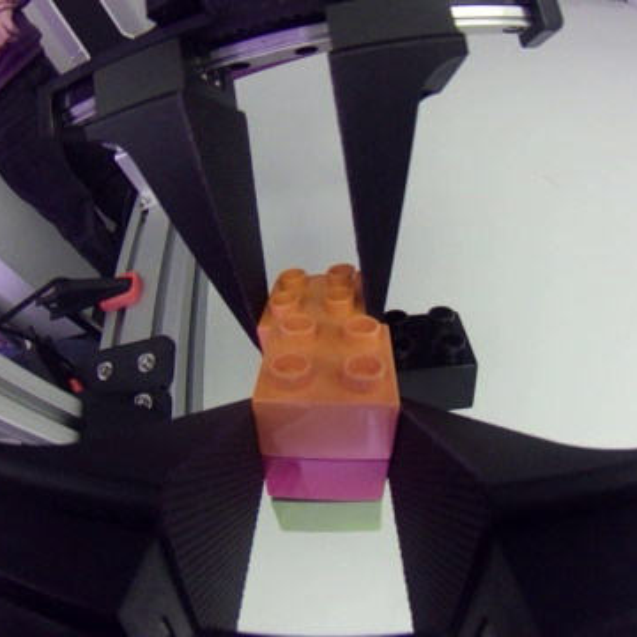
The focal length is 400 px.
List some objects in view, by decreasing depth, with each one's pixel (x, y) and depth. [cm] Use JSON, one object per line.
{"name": "black toy brick", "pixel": [436, 363], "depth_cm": 11.4}
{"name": "pink toy brick", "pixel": [294, 478], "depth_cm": 9.7}

